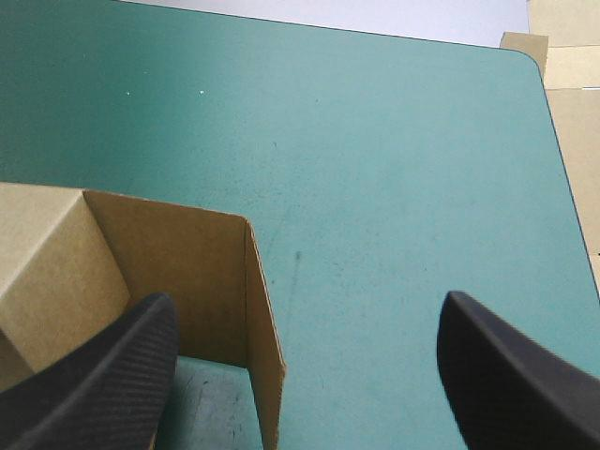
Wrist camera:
camera range gap point column 483, row 144 over point column 318, row 367 ... 157 mm.
